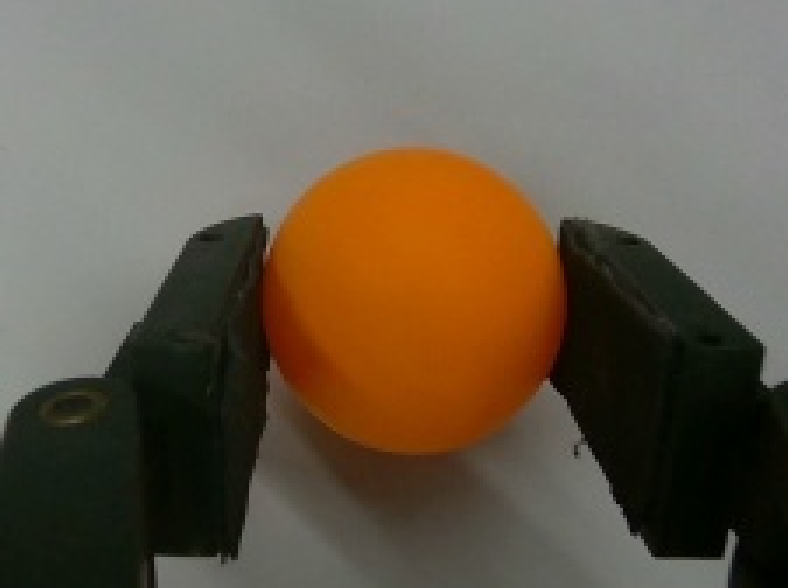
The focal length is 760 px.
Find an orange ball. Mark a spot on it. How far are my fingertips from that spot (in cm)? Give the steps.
Where the fingertips would meet: at (409, 278), depth ≈ 11.2 cm
Orange ball: at (415, 288), depth ≈ 7.8 cm
Forward = object depth - fingertip depth = 7.8 - 11.2 = -3.4 cm
Right of the fingertips ≈ -0.2 cm
Down from the fingertips ≈ -0.1 cm
Total distance = √(forward² + right² + down²) = √((-3.4)² + (-0.2)² + (-0.1)²) = 3.4 cm
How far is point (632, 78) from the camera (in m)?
0.143
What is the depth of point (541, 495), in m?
0.118
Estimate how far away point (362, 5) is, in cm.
14.3
